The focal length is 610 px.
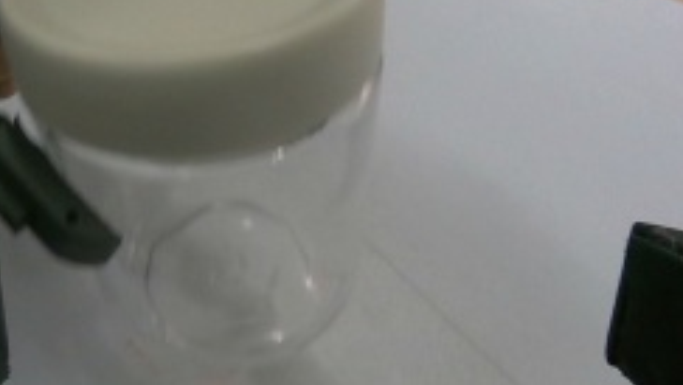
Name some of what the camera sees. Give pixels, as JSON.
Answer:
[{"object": "clear jar", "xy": [226, 240]}]

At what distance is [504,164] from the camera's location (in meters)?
0.333

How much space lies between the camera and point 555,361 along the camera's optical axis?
255 millimetres

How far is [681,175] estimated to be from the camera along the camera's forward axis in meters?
0.330

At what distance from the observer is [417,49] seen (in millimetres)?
405

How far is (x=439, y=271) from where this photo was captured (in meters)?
0.283

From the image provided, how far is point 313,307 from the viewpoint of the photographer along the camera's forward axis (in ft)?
0.870

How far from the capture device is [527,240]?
298 millimetres

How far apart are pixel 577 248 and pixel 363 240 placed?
0.096 meters

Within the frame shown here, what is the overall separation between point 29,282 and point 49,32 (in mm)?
192

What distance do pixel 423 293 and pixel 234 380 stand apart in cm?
9.0

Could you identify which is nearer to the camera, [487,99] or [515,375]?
[515,375]

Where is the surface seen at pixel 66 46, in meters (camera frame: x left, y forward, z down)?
(0.051, 0.108, -0.027)

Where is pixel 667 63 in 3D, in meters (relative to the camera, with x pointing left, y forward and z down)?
(-0.192, 0.398, -0.077)

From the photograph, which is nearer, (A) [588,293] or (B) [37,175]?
(B) [37,175]

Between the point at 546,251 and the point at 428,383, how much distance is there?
9.0cm

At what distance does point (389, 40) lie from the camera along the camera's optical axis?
0.410 m

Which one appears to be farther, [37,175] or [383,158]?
[383,158]
